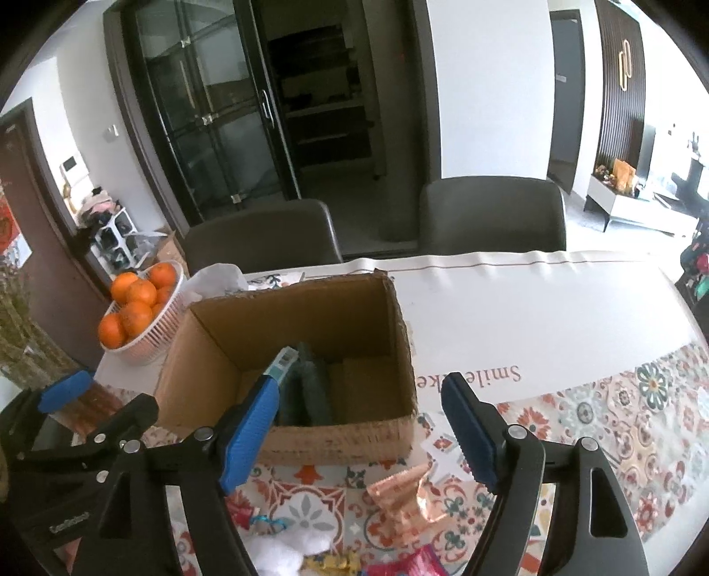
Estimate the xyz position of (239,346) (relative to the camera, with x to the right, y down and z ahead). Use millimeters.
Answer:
(-155, 54, 329)

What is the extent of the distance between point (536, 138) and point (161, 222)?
2152 mm

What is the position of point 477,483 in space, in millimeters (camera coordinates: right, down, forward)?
(133, 199, 236)

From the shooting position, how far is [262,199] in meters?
1.392

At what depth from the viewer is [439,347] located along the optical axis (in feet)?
1.207

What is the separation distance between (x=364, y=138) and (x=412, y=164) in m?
1.631

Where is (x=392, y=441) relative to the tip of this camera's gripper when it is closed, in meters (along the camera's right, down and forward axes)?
(0.025, 0.068, 0.061)

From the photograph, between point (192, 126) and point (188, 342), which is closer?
point (188, 342)

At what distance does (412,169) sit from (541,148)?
723mm

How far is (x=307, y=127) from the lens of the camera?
8.165 ft

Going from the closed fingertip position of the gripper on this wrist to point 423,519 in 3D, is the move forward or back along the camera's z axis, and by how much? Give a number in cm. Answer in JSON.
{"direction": "forward", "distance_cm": 7.4}

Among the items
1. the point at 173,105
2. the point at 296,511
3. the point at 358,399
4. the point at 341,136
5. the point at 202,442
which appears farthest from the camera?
the point at 341,136

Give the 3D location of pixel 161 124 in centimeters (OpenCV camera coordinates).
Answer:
(-107.9, -99.1, 94.8)

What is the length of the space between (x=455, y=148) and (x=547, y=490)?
1.265 metres

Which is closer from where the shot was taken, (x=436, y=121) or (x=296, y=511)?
(x=296, y=511)

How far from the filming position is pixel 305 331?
0.311 metres

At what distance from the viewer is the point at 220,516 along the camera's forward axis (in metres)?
0.044

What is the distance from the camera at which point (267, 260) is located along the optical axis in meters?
0.538

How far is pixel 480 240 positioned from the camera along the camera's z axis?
0.516 m

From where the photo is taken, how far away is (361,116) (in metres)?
2.393

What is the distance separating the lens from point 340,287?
26.7cm

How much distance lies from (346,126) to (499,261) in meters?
2.760

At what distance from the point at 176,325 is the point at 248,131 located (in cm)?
112.4

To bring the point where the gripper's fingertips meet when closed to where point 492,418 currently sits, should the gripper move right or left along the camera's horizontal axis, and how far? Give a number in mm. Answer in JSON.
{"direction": "right", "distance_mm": 45}

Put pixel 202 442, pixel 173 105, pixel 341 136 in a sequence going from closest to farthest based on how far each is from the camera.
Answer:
pixel 202 442
pixel 173 105
pixel 341 136

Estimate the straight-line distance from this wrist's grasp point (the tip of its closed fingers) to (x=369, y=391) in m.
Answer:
0.216

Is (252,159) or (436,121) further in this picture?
(252,159)
